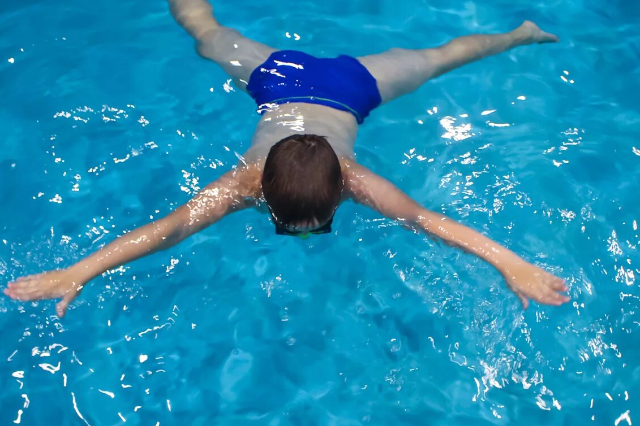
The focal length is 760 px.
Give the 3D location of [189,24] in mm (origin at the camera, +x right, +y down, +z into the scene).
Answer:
(-711, -1029, 4150)

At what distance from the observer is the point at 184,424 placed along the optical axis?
3362 millimetres

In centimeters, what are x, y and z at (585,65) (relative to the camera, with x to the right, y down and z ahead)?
(156, -87, 443)

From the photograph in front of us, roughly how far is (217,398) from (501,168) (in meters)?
1.82

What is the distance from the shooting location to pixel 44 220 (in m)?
3.85

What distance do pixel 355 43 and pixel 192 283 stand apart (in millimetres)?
1797

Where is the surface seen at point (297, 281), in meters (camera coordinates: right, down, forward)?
(-0.11, 0.33, 3.65)

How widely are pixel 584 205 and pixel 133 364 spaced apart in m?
2.33

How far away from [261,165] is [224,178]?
17 cm

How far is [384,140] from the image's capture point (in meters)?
4.10

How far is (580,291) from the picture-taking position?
11.7 feet

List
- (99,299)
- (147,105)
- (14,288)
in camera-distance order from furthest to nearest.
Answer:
(147,105) > (99,299) > (14,288)

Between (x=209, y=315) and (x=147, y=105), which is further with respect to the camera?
(x=147, y=105)

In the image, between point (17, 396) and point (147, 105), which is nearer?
point (17, 396)

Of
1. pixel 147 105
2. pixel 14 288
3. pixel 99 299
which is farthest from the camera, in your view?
pixel 147 105

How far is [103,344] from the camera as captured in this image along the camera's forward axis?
3.49 m

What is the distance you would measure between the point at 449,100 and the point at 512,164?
1.86 feet

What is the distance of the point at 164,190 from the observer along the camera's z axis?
392 cm

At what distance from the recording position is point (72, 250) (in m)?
3.70

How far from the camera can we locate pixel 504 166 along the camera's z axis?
3.93 meters

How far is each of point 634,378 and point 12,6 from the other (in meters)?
4.13

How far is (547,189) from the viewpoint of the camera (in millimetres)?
3870

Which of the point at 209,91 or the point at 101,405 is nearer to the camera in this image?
the point at 101,405
